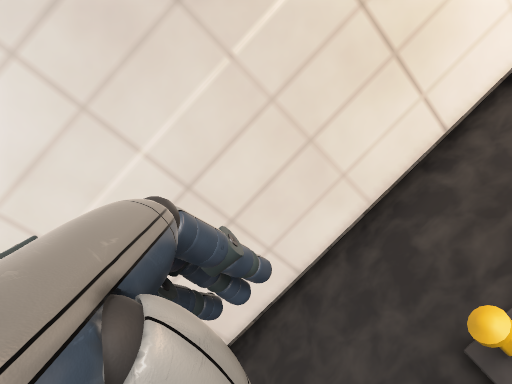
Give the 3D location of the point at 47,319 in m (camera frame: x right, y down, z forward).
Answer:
(-0.034, 0.021, 0.065)

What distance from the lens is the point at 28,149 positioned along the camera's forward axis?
1.466ft

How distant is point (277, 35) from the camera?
47.3 centimetres

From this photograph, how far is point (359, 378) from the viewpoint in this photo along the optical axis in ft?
1.63

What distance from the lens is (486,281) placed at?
0.46 metres

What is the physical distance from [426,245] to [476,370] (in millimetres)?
169

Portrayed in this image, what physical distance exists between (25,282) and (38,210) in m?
0.47

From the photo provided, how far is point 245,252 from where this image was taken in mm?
176

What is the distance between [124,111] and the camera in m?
0.46

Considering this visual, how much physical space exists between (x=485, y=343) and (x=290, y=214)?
0.30 m

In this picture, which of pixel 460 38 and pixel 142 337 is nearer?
pixel 142 337

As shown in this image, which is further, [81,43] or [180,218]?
[81,43]

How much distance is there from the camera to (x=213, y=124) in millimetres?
497

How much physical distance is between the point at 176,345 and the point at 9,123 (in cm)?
44.4

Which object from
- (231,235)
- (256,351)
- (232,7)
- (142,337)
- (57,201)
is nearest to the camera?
(142,337)

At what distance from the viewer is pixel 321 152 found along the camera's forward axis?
0.56 meters

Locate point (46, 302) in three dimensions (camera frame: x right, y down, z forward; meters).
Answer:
(-0.035, 0.019, 0.067)

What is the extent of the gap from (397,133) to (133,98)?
0.37 meters

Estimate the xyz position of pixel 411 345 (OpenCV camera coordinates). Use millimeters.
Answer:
(185, 183, 476)

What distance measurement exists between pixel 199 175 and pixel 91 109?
150mm

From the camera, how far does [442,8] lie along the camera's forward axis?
52.0 cm

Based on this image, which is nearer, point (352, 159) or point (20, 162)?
point (20, 162)

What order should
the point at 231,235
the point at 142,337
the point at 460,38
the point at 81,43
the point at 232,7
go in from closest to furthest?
the point at 142,337 < the point at 231,235 < the point at 81,43 < the point at 232,7 < the point at 460,38
